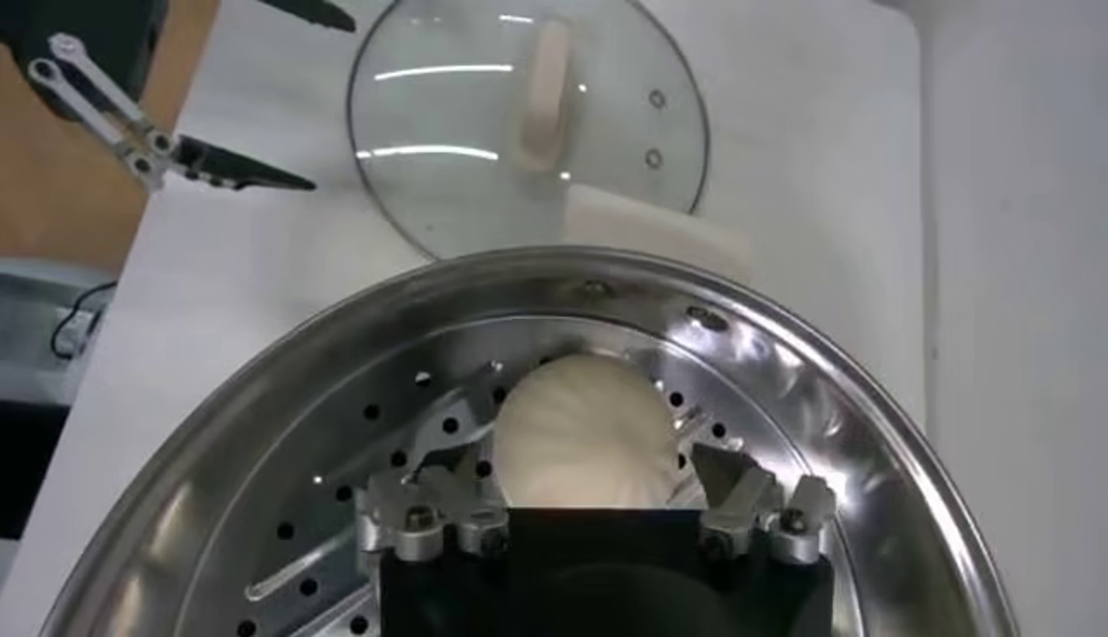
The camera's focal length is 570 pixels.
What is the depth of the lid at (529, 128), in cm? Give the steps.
Actual span ≈ 28.4 cm
Edges: (350, 128), (707, 128)
Span in the image = 707 - 350 = 357 px
Distance = focal length * actual span / span in the image = 570 * 28.4 / 357 = 45.3 cm
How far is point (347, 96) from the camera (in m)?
0.423
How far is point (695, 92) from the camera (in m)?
0.481
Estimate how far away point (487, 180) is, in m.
0.428
